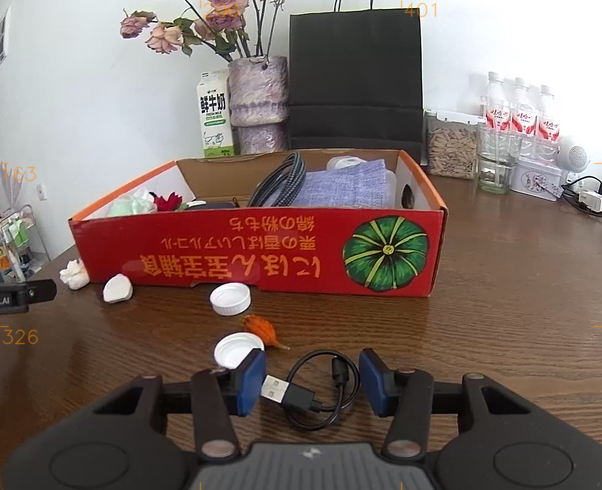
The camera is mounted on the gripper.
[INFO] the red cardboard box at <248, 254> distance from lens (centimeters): 22.8
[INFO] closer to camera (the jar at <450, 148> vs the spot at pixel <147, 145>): jar at <450, 148>
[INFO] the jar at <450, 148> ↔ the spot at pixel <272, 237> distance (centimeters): 45.6
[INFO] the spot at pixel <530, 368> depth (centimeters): 14.9
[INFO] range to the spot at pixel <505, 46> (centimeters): 46.4
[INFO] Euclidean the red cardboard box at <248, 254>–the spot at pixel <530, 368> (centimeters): 21.0
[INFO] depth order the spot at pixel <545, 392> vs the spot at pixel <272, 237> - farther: spot at pixel <272, 237>
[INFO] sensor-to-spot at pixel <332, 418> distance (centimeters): 13.5
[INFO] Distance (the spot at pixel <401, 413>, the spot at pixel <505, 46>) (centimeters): 73.2
